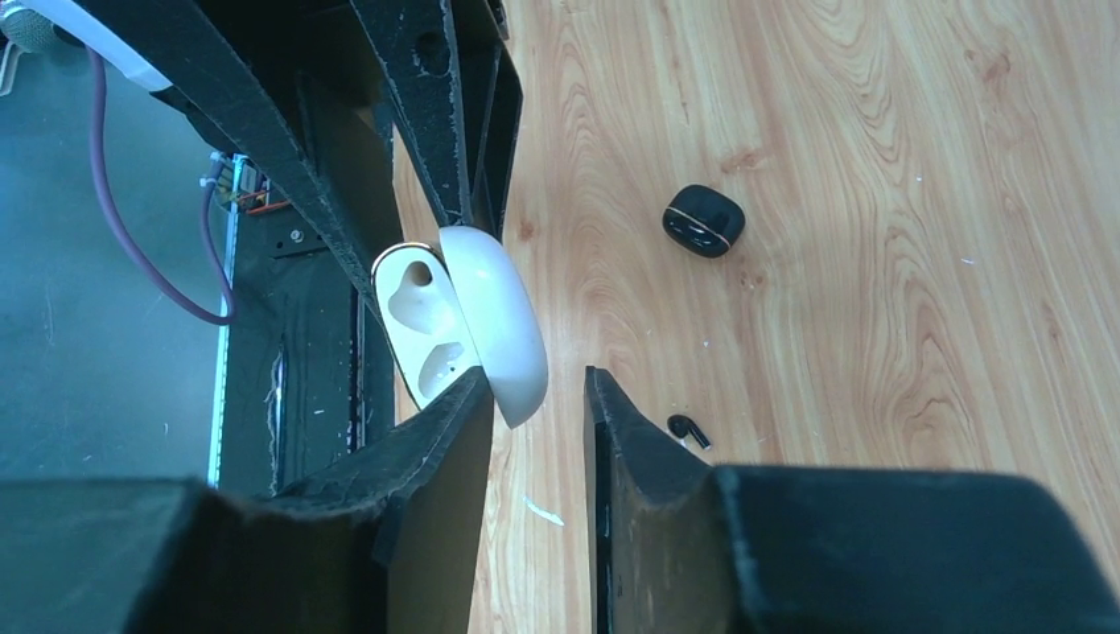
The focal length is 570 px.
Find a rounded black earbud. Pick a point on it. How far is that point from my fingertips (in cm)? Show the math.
Where the fingertips would meet: at (531, 382), depth ≈ 14.9 cm
Rounded black earbud: at (703, 217), depth ≈ 39.1 cm
Forward = object depth - fingertip depth = 39.1 - 14.9 = 24.2 cm
Right of the fingertips ≈ 10.9 cm
Down from the fingertips ≈ -8.5 cm
Distance = √(forward² + right² + down²) = √(24.2² + 10.9² + (-8.5)²) = 27.9 cm
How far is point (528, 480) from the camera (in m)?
0.398
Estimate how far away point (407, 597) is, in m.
0.069
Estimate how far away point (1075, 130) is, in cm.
37.0
